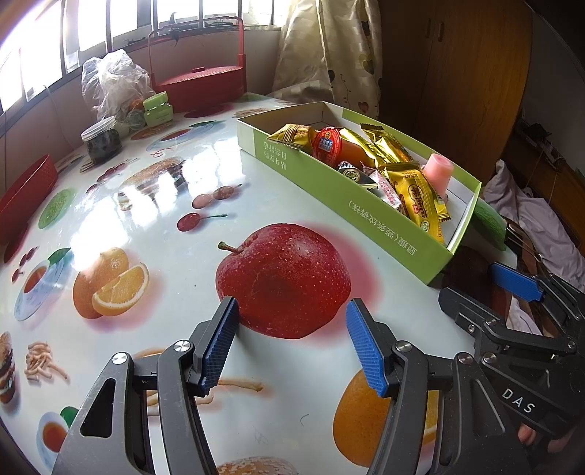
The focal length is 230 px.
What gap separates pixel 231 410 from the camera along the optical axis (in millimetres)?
87

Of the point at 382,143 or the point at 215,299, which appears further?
the point at 382,143

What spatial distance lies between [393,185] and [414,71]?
2.792ft

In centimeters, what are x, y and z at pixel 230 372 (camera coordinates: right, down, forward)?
(-3.1, 6.6, 10.1)

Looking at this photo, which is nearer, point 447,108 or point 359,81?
point 359,81

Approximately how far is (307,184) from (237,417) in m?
0.17

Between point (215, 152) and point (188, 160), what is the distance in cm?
3.4

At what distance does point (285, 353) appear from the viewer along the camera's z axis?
10.9 centimetres

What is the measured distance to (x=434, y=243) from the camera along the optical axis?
115 mm

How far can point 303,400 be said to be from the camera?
93mm

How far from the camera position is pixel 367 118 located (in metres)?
0.24

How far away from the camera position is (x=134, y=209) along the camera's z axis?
17.5 cm

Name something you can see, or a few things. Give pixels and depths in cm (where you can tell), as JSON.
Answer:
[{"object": "clear plastic bag", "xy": [113, 84]}, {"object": "red tray", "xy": [26, 194]}, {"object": "green cardboard box", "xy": [366, 205], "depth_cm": 14.6}, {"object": "pink jelly cup", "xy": [439, 175], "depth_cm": 17.3}, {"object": "red lidded basket", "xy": [201, 80], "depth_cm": 33.4}, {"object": "red-lidded jelly cup", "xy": [327, 146], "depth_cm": 19.1}]

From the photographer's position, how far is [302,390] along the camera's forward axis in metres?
0.10

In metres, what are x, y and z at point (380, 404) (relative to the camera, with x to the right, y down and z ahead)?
(0.048, 0.084, 0.089)

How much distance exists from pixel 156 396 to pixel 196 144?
10.99 inches

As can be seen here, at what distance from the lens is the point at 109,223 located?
0.16m

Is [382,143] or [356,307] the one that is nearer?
[356,307]
